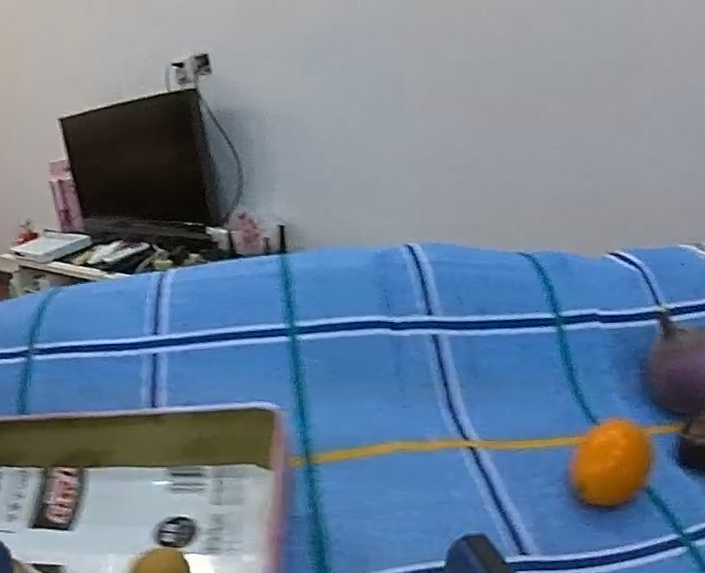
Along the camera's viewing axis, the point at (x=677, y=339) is 28 centimetres out.
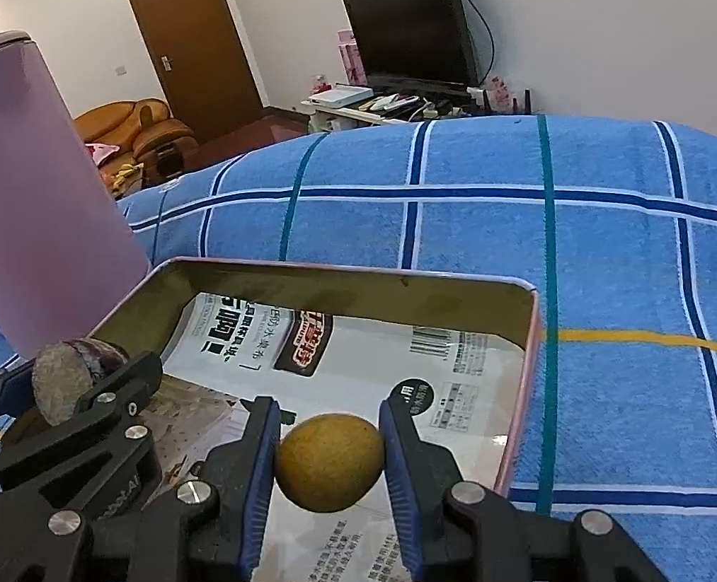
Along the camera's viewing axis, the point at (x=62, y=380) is 14 centimetres out.
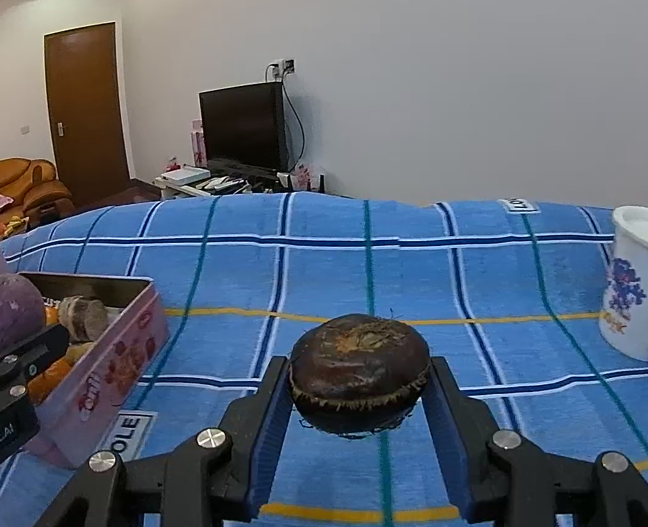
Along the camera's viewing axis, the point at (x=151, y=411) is 21 centimetres out.
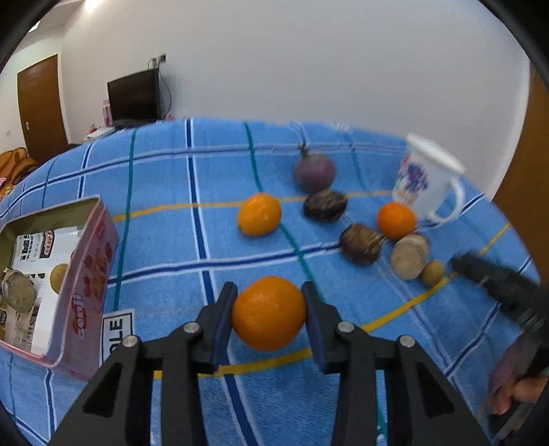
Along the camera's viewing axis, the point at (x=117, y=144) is 21 centimetres out.
